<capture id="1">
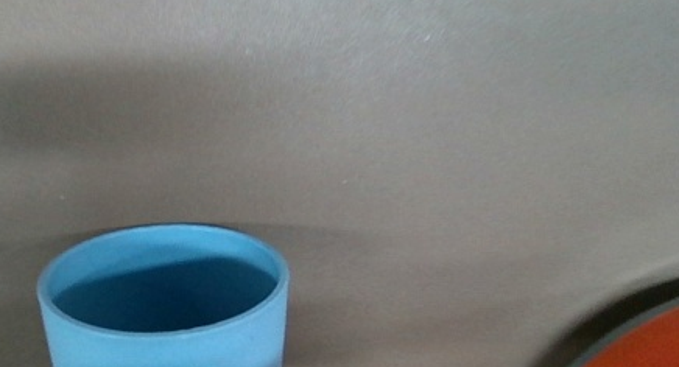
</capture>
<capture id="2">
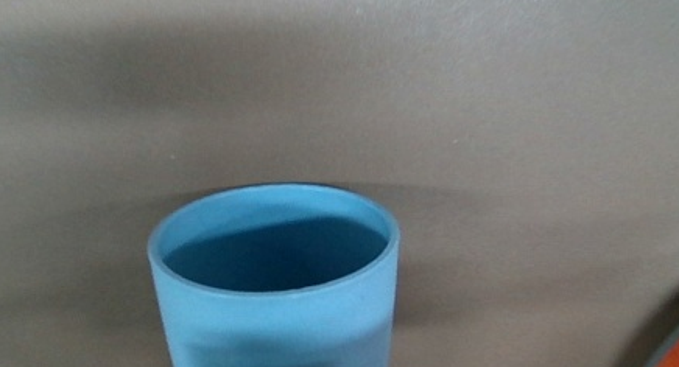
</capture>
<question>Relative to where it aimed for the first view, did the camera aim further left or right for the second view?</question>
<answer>left</answer>
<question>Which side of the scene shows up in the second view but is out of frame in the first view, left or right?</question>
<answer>left</answer>
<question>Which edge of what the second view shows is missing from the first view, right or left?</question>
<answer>left</answer>
